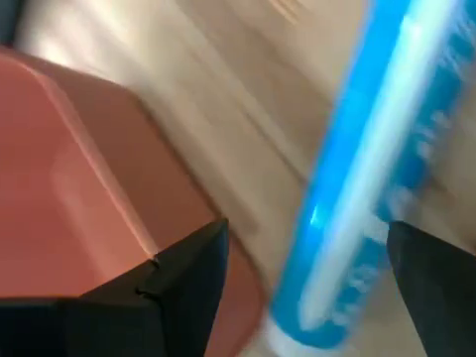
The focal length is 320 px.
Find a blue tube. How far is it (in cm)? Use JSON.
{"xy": [424, 33], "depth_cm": 11.7}
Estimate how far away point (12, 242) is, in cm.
29.5
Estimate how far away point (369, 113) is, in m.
0.130
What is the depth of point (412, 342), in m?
0.187
